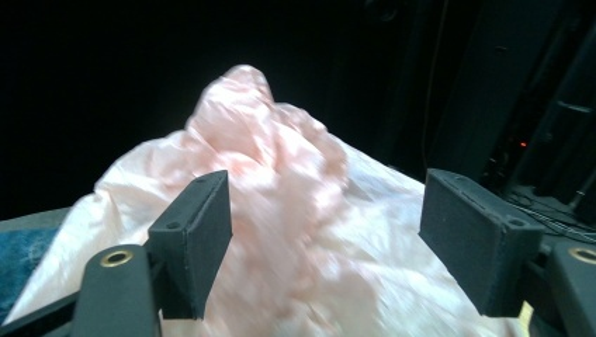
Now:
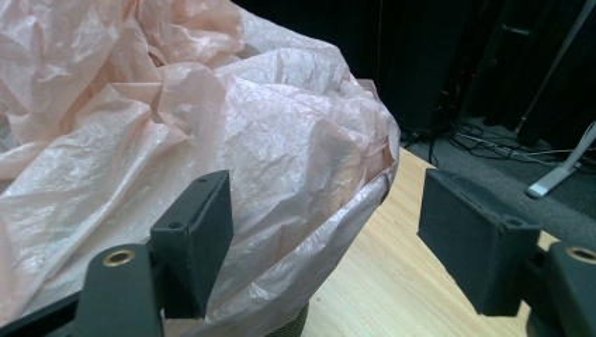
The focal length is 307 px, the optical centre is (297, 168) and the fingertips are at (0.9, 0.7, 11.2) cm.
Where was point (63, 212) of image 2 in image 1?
out of view
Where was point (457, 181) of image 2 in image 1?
out of view
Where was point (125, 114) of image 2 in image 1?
[289, 323]
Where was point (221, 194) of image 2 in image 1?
out of view
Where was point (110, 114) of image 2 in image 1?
[283, 321]
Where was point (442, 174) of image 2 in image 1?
out of view
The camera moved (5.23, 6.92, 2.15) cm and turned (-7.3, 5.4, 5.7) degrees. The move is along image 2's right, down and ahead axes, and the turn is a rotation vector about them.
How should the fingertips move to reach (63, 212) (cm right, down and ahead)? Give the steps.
Same point in image 1: out of view, so can't triangulate
Estimated depth ~ 9.4 cm
Right of the camera = (x - centre x) * depth / focal length = (63 - 297) * 9.4 / 307 = -7.2 cm
Down from the camera = (y - centre y) * depth / focal length = (212 - 168) * 9.4 / 307 = 1.3 cm
From the fingertips = (right, down, depth) - fingertips = (-7.2, 1.3, 9.4) - (0.9, 0.7, 11.2) = (-8.1, 0.6, -1.8) cm
Would closing now pinch that exact spot? no
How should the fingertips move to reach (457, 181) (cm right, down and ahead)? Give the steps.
Same point in image 1: out of view, so can't triangulate
Estimated depth ~ 8.8 cm
Right of the camera = (x - centre x) * depth / focal length = (457 - 297) * 8.8 / 307 = 4.6 cm
Down from the camera = (y - centre y) * depth / focal length = (181 - 168) * 8.8 / 307 = 0.4 cm
From the fingertips = (right, down, depth) - fingertips = (4.6, 0.4, 8.8) - (0.9, 0.7, 11.2) = (3.7, -0.3, -2.4) cm
Would closing now pinch that exact spot? maybe
